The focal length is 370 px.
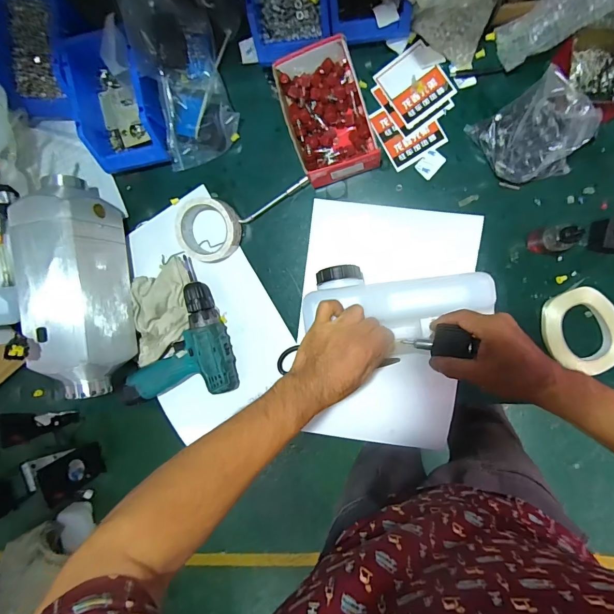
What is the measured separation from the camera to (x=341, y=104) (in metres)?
0.562

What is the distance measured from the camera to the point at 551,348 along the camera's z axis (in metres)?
0.533

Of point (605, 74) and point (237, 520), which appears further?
point (237, 520)

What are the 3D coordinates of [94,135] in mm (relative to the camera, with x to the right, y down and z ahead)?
(-335, -272, 617)

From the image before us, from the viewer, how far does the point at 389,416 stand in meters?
0.616

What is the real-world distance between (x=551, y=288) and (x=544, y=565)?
0.417 m

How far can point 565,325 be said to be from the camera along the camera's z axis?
53.5 cm

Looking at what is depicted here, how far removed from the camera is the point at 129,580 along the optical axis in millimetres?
266

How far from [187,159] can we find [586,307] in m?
0.685

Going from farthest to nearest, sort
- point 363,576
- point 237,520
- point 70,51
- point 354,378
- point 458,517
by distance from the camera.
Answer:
point 237,520, point 70,51, point 354,378, point 458,517, point 363,576

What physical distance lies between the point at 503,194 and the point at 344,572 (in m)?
0.540

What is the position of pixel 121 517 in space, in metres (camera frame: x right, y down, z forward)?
(-0.147, 0.168, 0.301)

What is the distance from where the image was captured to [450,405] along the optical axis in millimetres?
583

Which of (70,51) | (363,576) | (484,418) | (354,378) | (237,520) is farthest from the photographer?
(237,520)

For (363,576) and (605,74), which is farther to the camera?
(605,74)

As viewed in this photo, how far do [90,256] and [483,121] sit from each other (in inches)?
24.52

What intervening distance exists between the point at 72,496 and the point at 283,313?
4.220ft

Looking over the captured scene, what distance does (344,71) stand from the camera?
1.833 ft

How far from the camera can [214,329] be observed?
0.606m

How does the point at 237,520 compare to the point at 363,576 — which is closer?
the point at 363,576

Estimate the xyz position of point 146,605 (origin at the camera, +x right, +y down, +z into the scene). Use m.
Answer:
(-0.109, 0.206, 0.257)

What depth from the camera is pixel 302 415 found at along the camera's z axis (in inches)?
16.26

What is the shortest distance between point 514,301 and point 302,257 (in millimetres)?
343
